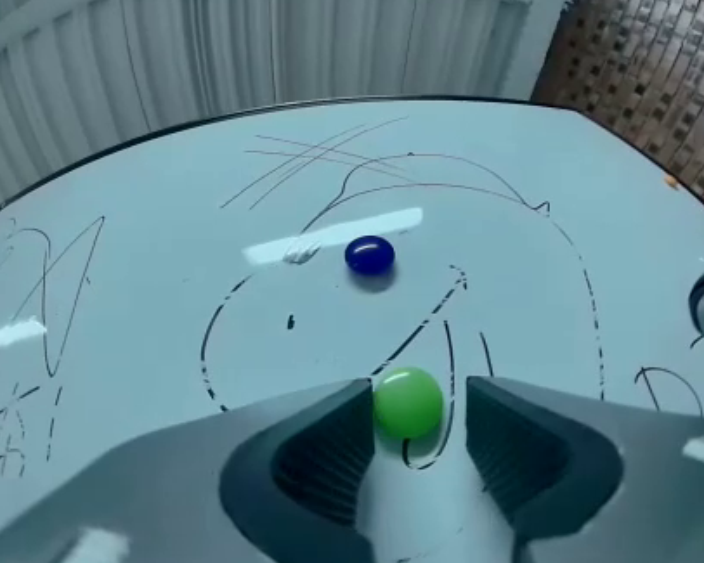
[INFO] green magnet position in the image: <408, 404>
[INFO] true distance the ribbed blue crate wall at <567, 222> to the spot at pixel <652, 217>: Not in frame
